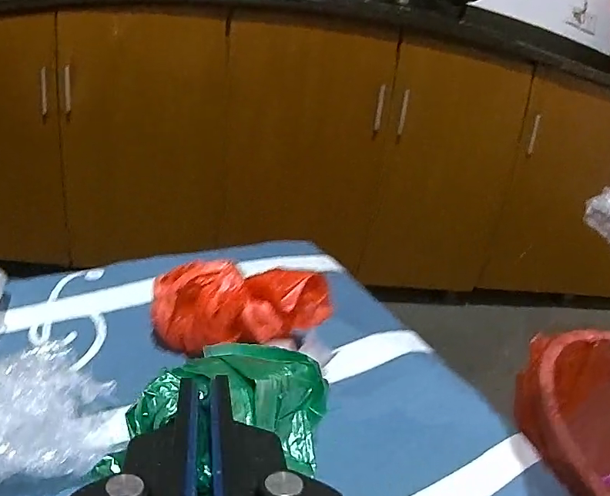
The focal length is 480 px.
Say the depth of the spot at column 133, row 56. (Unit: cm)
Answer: Maybe 92.1 cm.
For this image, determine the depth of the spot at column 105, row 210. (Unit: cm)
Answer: About 108.5 cm from the camera.
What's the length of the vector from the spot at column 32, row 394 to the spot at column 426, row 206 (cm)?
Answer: Around 109.1 cm.
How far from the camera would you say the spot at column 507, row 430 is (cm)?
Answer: Approximately 31.1 cm.
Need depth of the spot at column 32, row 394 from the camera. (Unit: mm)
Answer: Looks like 219 mm.
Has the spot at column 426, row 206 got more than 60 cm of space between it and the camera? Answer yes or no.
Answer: Yes.
